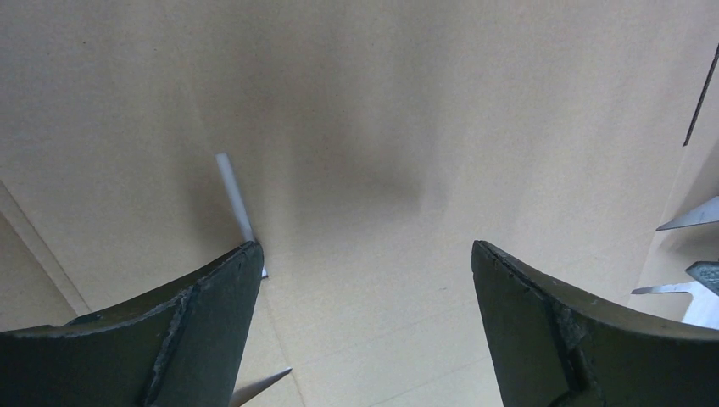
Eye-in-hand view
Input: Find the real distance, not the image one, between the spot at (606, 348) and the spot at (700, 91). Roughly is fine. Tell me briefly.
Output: About 9 inches, straight-line.
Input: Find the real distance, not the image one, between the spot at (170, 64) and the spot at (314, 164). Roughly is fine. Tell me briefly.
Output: About 2 inches, straight-line.
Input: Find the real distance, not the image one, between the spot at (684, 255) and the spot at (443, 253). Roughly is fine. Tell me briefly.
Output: About 9 inches, straight-line.
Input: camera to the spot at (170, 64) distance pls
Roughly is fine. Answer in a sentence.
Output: It's about 4 inches away.
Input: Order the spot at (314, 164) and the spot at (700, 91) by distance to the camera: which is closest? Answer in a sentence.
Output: The spot at (314, 164) is closer to the camera.
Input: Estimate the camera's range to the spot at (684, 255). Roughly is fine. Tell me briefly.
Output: Close to 11 inches.
